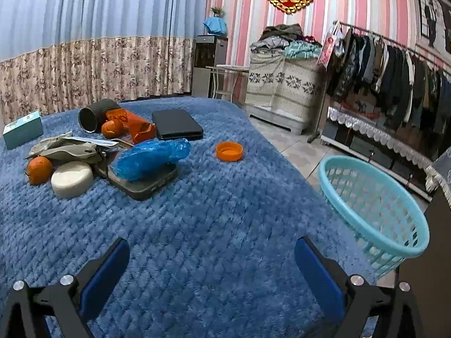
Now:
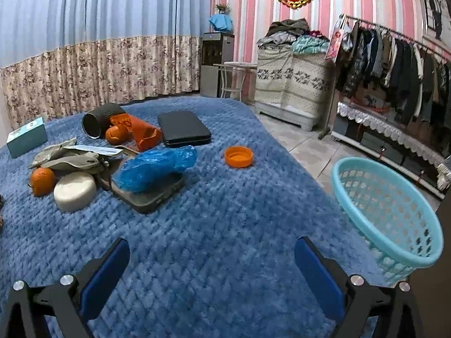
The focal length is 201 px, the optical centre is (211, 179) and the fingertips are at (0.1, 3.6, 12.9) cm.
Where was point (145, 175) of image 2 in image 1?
[142, 163]
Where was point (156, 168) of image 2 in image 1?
[153, 157]
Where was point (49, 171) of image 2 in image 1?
[47, 161]
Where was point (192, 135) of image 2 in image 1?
[185, 131]
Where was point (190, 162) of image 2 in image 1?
[183, 154]
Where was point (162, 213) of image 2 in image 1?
[156, 200]
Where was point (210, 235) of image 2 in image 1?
[202, 219]
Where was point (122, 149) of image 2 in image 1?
[118, 141]
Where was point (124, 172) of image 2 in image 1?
[122, 161]
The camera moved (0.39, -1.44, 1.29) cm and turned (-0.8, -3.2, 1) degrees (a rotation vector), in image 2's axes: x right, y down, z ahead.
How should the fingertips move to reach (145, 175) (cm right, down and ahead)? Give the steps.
Same point in image 1: (142, 163)
Lens distortion: too large to triangulate
Depth ≈ 19.8 cm
Right of the camera ≈ -6.7 cm
Down from the camera ≈ -0.4 cm
From the fingertips = (right, down, depth) − fingertips = (-6.7, -0.4, 19.8) − (0.1, 3.6, 12.9) = (-6.8, -4.0, 6.9) cm
Is that point where the fingertips would close? no
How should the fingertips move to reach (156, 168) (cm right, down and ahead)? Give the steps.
Same point in image 1: (153, 157)
Lens distortion: small
With the camera's turn undone = (153, 157) rotated by (0.8, 3.2, -1) degrees = (165, 155)
Disparity in y = 155 − 168 = -13 px
Pixels from centre = 155 − 179 = -24 px
Depth = (focal length × move down − pixels from centre × move ahead) / disparity = (201 × (-1.44) − (-24) × 1.29) / (-13) = (-289.44 − (-30.96)) / (-13) = -258.48 / (-13) = 19.9 cm
Right of the camera = (x − centre x) × depth / focal length = (156 − 211) × 19.9 / 201 = -5.4 cm
Down from the camera = (y − centre y) × depth / focal length = (168 − 179) × 19.9 / 201 = -1.1 cm
From the fingertips = (right, down, depth) − fingertips = (-5.4, -1.1, 19.9) − (0.1, 3.6, 12.9) = (-5.5, -4.7, 7.0) cm
Is that point where the fingertips would close? no
